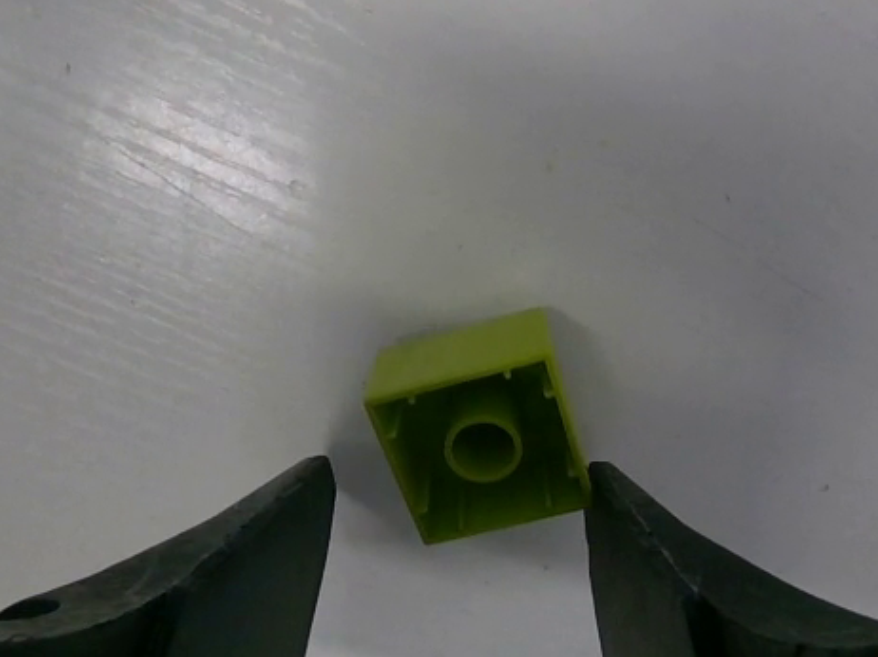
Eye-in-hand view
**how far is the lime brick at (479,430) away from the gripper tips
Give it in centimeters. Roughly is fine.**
around 2 centimeters

